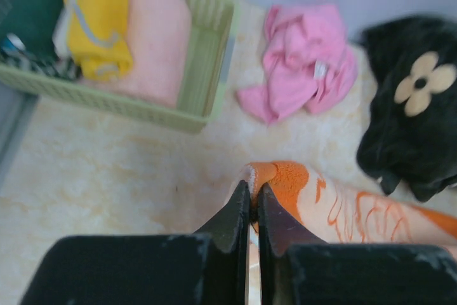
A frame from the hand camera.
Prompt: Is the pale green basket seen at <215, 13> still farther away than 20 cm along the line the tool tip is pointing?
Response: yes

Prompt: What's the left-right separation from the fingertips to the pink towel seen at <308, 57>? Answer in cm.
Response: 9.2 cm to the right

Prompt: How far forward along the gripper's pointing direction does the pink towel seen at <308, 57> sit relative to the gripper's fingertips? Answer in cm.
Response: 34.5 cm

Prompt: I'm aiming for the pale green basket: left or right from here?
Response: left

